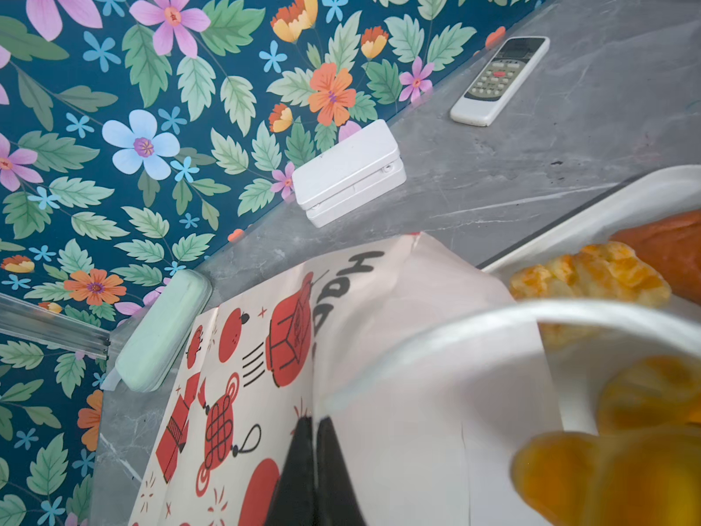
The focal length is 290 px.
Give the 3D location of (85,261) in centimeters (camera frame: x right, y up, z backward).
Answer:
(-42.7, 0.2, -42.5)

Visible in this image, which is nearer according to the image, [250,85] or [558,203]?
[558,203]

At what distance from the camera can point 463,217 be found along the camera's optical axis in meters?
0.34

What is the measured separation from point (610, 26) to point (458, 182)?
244 millimetres

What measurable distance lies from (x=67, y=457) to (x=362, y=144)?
62.7cm

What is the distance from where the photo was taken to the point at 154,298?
524 mm

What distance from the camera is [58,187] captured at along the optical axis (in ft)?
1.15

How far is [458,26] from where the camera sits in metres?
0.45

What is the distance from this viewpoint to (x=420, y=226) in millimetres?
358

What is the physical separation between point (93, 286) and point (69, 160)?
0.716ft

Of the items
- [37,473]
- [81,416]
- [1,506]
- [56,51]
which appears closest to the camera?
[56,51]

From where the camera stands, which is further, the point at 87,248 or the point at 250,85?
the point at 87,248

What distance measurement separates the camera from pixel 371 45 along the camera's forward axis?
1.356ft

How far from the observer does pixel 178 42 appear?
319mm

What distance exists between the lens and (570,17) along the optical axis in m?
0.42

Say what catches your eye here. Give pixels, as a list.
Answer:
- cord handle (505, 314)

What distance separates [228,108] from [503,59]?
36.4 cm

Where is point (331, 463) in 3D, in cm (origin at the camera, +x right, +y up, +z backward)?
(-0.5, -4.6, -7.1)
